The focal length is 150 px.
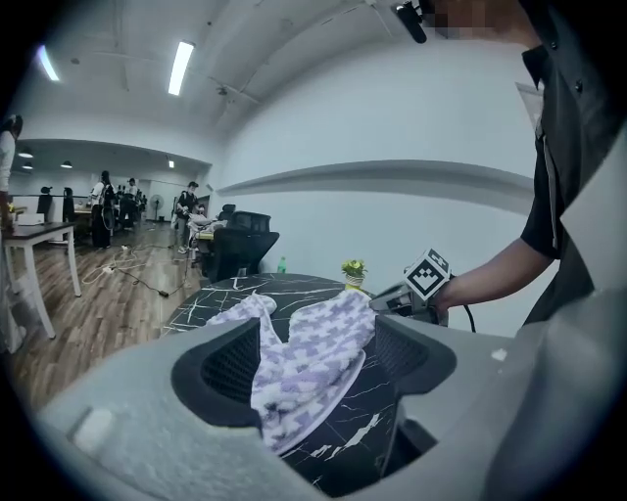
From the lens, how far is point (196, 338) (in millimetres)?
49

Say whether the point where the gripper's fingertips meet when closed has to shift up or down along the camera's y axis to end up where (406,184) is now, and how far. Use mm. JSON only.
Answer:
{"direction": "up", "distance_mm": 457}

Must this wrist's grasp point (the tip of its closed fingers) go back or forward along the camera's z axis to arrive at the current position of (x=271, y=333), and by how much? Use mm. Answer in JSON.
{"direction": "forward", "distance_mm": 210}

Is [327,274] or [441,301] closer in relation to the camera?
[441,301]

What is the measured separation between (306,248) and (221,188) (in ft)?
8.481

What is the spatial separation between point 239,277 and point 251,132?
2.585 meters

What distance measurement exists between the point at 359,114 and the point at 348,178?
52.4 centimetres

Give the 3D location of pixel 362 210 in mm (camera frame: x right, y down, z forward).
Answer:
(343, -256, 1042)

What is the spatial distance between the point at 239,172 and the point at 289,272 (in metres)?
1.893

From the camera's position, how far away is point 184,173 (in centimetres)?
316.2

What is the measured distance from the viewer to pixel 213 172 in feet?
9.873

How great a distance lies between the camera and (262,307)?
0.404m

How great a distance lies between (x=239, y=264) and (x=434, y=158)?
1.573 m

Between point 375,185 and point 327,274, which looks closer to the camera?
point 375,185

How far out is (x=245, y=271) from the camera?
4.028ft

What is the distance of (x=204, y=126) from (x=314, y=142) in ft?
11.088

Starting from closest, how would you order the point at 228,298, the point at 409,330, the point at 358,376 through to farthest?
the point at 409,330 → the point at 358,376 → the point at 228,298

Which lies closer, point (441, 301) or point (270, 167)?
point (441, 301)

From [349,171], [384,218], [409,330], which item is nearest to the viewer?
[409,330]

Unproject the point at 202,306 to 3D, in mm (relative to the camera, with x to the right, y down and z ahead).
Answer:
(-331, 179, 351)

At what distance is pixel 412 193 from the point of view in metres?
0.824

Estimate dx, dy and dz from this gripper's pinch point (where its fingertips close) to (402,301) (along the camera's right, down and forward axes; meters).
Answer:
(0.175, 0.067, 0.168)

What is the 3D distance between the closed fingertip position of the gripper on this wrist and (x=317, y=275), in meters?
1.195

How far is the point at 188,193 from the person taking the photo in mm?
2687

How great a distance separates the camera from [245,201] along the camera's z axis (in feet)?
7.289

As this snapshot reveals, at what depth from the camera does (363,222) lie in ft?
3.407

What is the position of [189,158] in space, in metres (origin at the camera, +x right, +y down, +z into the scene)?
(-2.851, -1.985, 2.439)
